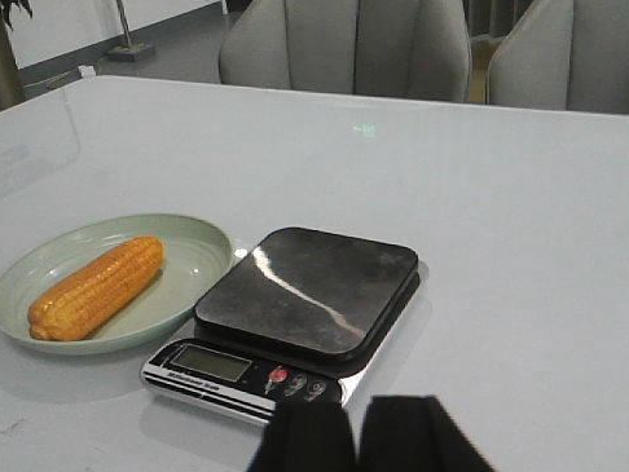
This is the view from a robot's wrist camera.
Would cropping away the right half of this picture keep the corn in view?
Yes
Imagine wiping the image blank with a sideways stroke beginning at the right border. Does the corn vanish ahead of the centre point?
No
